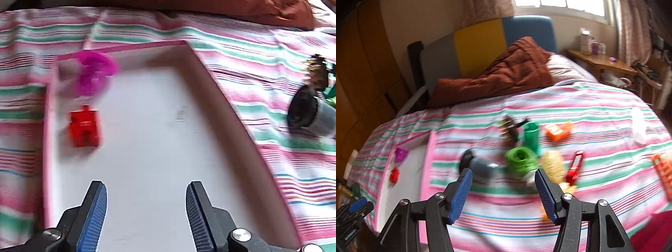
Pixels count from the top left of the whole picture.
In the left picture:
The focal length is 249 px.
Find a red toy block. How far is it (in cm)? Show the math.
Position in the image: (84, 127)
Endpoints: (67, 126), (100, 126)
Apparent size = 100 - 67 = 33 px
Actual size ≈ 3.4 cm
Distance from the camera = focal length × actual size / apparent size = 249 × 3.4 / 33 = 25.7 cm
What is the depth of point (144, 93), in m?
0.301
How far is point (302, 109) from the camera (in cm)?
26.0
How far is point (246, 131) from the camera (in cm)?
22.6
